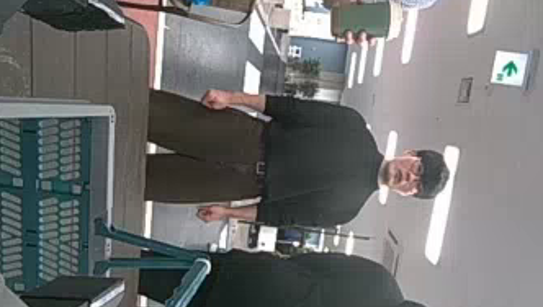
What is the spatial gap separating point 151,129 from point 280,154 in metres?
0.484

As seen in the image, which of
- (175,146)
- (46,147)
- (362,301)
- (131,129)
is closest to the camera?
(46,147)

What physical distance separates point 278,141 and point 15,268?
0.992 m

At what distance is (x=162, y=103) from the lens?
1345 millimetres

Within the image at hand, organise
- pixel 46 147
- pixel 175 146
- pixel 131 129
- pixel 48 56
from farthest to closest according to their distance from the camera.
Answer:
pixel 175 146, pixel 131 129, pixel 48 56, pixel 46 147

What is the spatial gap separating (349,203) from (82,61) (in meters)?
1.059

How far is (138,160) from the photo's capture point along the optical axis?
2.639 feet

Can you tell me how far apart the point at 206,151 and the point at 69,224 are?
0.956 m

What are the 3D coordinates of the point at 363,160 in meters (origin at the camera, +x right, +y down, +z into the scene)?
(0.355, 0.028, 1.341)

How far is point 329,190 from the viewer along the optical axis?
133.9 centimetres

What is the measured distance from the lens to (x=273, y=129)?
4.452 ft

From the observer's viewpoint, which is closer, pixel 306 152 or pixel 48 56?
pixel 48 56

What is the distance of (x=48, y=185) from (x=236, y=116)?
101.4cm

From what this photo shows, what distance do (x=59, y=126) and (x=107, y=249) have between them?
0.135 meters

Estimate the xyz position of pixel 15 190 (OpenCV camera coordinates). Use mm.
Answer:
(-266, 39, 385)

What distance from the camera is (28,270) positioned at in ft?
1.300

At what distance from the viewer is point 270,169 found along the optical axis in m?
1.314

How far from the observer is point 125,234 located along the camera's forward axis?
0.378m

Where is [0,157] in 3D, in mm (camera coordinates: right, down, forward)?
(-278, 4, 381)

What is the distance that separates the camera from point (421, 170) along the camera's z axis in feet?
4.156

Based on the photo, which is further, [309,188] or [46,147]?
[309,188]

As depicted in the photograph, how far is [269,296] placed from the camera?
1.099 meters

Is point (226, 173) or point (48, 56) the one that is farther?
point (226, 173)
